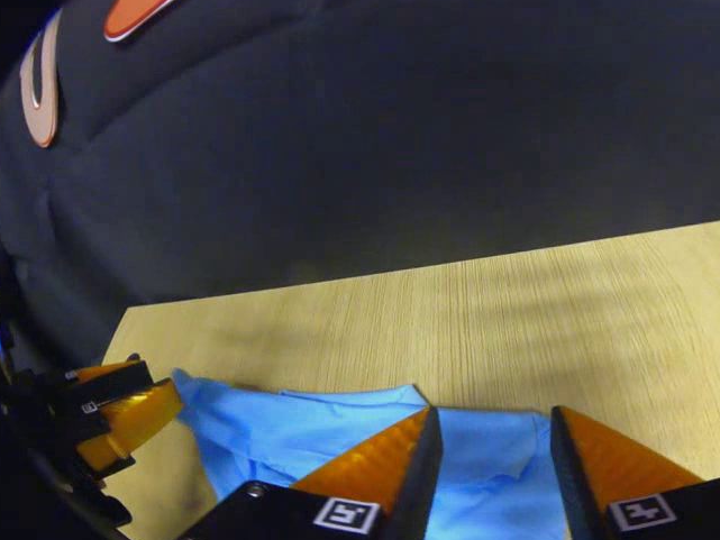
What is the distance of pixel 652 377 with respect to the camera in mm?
187

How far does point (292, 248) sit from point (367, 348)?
139 millimetres

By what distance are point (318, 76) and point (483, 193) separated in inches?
6.51

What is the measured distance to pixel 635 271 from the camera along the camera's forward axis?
260 millimetres

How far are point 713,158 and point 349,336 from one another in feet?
1.27

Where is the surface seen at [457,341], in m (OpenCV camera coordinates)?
(0.081, 0.071, 0.295)

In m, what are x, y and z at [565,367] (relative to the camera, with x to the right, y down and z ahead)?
(0.151, 0.088, 0.232)

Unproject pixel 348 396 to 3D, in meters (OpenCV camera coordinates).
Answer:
(-0.016, 0.122, 0.296)

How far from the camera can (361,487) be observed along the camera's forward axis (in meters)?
0.09

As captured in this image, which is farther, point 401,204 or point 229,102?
point 401,204

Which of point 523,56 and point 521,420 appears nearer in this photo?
point 523,56

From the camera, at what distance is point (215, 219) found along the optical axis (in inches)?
13.94

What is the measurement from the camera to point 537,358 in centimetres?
24.9

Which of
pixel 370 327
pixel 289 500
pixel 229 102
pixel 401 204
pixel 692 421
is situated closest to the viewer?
pixel 289 500

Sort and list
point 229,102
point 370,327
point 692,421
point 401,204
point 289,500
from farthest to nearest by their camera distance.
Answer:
point 370,327
point 401,204
point 229,102
point 692,421
point 289,500

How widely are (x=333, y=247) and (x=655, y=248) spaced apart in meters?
0.33

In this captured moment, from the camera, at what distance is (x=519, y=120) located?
0.20m

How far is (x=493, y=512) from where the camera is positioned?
6.76 inches

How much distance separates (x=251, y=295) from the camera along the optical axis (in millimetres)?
470

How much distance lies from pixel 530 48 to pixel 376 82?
99 mm

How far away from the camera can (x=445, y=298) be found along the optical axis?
0.34m

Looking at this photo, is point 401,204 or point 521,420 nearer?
point 521,420

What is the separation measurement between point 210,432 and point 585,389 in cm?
34.4
